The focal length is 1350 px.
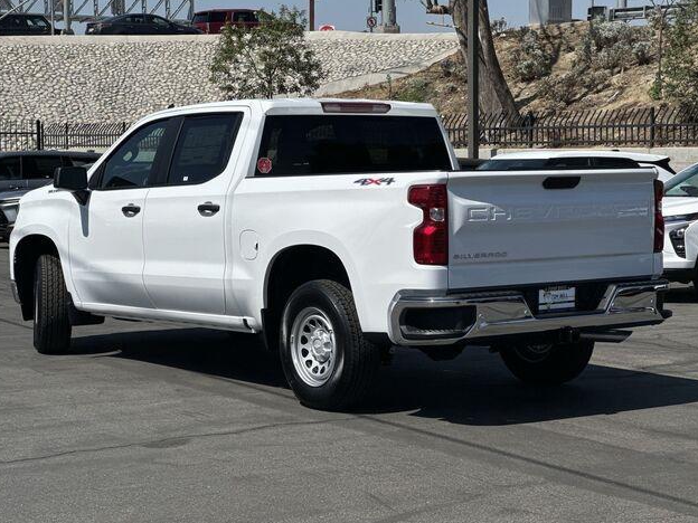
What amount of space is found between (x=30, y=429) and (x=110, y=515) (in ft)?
7.02

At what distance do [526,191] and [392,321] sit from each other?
3.81 ft

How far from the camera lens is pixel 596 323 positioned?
28.0 ft

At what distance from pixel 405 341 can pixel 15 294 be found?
5.03m

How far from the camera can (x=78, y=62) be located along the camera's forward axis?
66.7 m

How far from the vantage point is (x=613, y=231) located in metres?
8.65

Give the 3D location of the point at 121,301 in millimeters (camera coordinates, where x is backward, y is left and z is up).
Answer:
(-10519, 1779, -310)

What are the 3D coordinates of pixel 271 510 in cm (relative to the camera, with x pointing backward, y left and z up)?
(-614, 35, -114)

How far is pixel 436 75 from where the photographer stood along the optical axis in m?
52.8

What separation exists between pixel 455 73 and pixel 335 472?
46071 millimetres

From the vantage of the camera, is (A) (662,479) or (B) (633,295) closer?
(A) (662,479)

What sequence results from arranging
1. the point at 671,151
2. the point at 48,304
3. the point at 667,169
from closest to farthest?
the point at 48,304 → the point at 667,169 → the point at 671,151

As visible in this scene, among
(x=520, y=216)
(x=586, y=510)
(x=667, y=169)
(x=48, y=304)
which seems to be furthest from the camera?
(x=667, y=169)

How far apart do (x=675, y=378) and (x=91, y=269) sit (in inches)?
181

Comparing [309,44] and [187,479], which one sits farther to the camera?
[309,44]

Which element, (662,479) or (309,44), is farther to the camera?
(309,44)

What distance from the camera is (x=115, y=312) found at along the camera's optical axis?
10.6 meters

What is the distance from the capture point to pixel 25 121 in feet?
200

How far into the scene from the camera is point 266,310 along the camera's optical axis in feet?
29.6

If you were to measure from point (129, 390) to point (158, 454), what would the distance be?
2.21 meters

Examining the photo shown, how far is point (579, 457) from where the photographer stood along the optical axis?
725 centimetres

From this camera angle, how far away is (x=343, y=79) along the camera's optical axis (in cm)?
5619

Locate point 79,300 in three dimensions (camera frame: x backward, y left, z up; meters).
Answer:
(-10.93, 2.19, -0.31)
